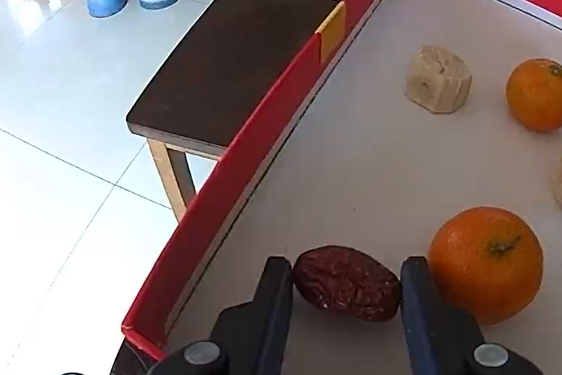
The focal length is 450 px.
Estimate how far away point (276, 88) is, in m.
0.14
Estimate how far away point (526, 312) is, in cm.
13.3
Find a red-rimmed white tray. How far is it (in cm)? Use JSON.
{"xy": [333, 161], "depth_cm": 15.9}
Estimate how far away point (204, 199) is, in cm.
11.7
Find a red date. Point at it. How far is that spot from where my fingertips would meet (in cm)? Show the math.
Where the fingertips would meet: pixel (342, 276), depth ≈ 13.1 cm
Red date: pixel (338, 278), depth ≈ 11.5 cm
Ahead = object depth − fingertip depth = 11.5 − 13.1 = -1.6 cm
Right of the fingertips ≈ -0.1 cm
Down from the fingertips ≈ -0.3 cm
Total distance = √(ahead² + right² + down²) = √((-1.6)² + (-0.1)² + (-0.3)²) = 1.6 cm
